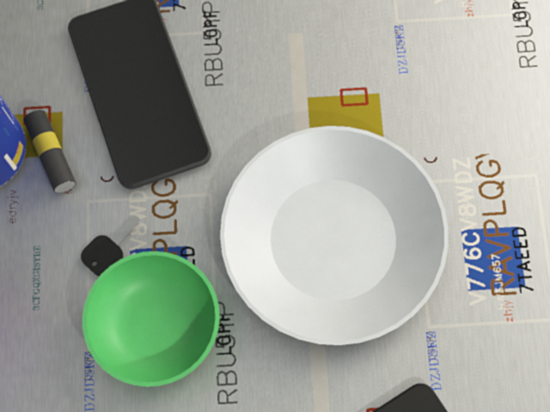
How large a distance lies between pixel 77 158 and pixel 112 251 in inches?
3.23

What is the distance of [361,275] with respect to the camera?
76.3cm

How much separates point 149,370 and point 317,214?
171mm

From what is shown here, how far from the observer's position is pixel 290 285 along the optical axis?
0.761 metres

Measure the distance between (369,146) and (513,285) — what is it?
15.0cm

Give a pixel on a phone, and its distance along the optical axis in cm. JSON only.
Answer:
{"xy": [138, 93], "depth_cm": 80.6}

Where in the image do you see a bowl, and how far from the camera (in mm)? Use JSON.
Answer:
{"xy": [150, 318], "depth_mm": 756}

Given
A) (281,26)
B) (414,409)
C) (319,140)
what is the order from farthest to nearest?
1. (281,26)
2. (319,140)
3. (414,409)

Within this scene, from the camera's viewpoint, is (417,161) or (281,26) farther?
(281,26)

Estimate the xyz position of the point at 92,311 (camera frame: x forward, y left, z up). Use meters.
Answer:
(0.740, 0.132, -0.076)

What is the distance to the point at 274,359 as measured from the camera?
29.50 inches

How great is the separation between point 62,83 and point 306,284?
0.836 feet

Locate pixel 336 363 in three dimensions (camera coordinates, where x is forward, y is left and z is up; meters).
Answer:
(0.748, -0.045, -0.115)

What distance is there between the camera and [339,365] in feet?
2.452

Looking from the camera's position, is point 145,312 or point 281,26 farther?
point 281,26

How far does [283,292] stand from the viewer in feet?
2.479

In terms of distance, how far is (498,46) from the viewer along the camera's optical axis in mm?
823

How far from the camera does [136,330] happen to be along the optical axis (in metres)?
0.753

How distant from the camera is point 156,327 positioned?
75.4 cm
